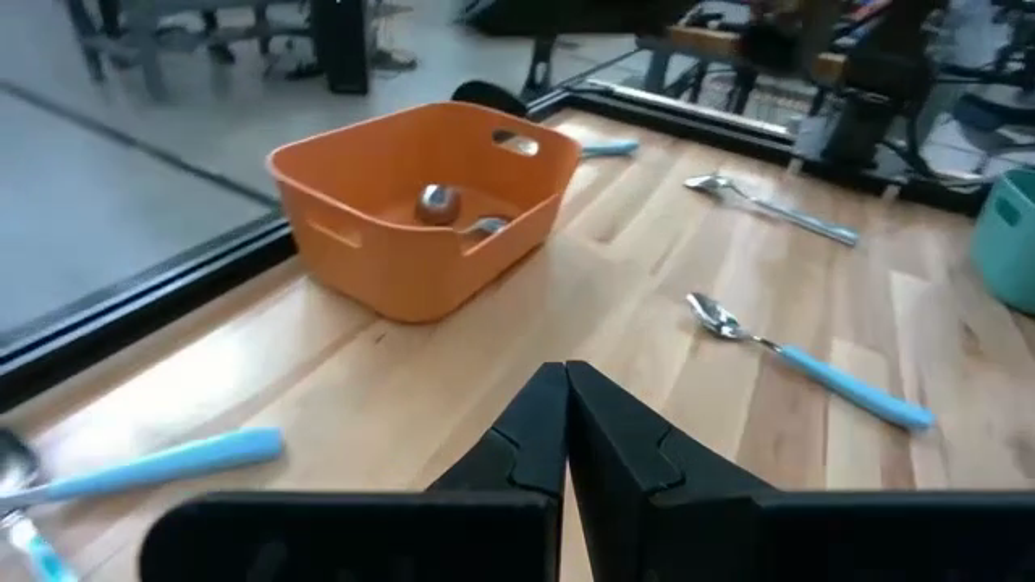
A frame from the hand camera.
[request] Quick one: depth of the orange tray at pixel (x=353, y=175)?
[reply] From where the picture was taken, the orange tray at pixel (x=353, y=175) is about 15.6 in away.
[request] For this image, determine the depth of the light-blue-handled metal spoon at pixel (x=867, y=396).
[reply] The photo places the light-blue-handled metal spoon at pixel (x=867, y=396) at a depth of 12.3 in.
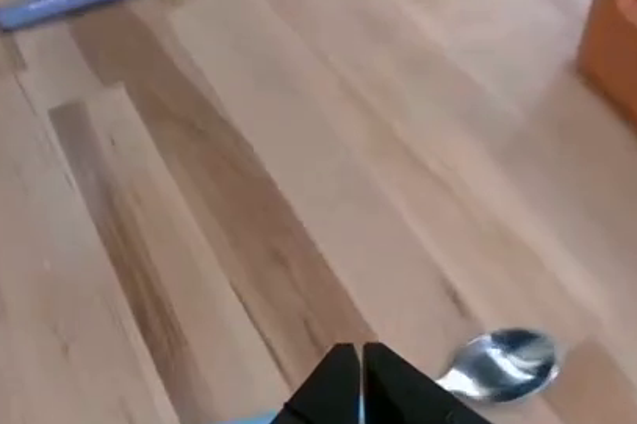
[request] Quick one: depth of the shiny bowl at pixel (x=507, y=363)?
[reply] From where the picture was taken, the shiny bowl at pixel (x=507, y=363) is about 8.0 in away.
